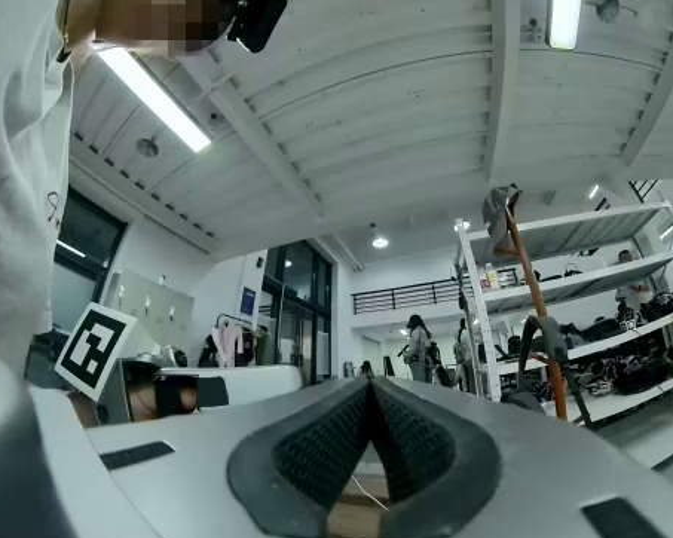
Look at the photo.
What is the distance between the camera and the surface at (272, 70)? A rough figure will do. About 1.3 m
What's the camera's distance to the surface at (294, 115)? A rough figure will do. About 1.6 m
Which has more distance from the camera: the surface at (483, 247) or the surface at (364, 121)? The surface at (364, 121)
